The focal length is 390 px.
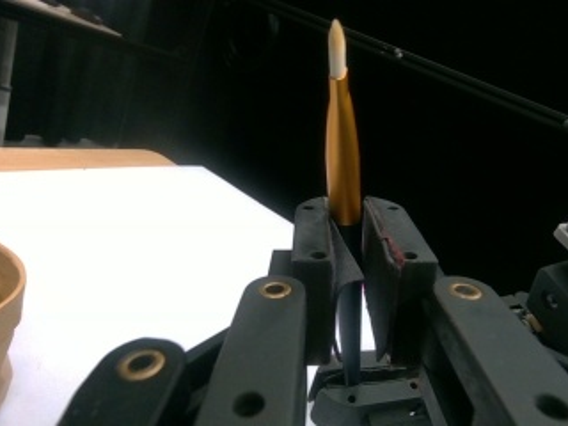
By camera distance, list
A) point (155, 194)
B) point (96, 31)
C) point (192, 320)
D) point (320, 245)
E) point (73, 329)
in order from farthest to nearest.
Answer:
point (96, 31) → point (155, 194) → point (192, 320) → point (73, 329) → point (320, 245)

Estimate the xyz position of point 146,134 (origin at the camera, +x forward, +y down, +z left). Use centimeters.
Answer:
(151.9, -30.4, 52.7)

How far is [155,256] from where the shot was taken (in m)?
0.356

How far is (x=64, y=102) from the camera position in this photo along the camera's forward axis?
83.35 inches

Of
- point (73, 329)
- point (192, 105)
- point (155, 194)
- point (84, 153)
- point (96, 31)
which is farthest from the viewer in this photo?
point (192, 105)

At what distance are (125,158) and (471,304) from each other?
1.897ft

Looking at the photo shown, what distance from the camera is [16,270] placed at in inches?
6.74

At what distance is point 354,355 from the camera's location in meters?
0.130

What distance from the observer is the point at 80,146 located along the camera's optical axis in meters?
2.326

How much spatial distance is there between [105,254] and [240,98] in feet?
4.071

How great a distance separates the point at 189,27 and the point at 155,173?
1.071m

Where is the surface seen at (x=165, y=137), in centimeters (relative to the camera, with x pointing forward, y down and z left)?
(149.6, -28.7, 44.6)

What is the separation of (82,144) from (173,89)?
1176 millimetres

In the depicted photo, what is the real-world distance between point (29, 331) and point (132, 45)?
47.91 inches

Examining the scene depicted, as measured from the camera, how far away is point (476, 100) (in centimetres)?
106.3

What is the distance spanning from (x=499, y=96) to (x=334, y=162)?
114.5cm

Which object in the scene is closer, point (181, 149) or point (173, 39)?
point (173, 39)

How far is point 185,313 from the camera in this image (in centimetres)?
30.4

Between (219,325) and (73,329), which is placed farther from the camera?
(219,325)

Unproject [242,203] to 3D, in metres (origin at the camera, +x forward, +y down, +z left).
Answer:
(0.549, -0.014, 0.058)

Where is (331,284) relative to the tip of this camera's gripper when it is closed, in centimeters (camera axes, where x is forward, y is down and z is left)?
(-3.4, 0.7, 0.8)

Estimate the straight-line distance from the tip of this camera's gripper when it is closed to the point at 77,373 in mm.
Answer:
194

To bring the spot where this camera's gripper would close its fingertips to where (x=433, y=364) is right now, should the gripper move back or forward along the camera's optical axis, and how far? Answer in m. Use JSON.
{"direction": "back", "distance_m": 0.042}

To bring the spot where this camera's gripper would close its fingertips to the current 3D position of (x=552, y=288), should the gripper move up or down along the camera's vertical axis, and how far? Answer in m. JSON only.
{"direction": "down", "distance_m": 0.026}

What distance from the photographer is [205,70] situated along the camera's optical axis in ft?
4.873

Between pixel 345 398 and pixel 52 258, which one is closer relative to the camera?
pixel 345 398

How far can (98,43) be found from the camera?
3.814 feet
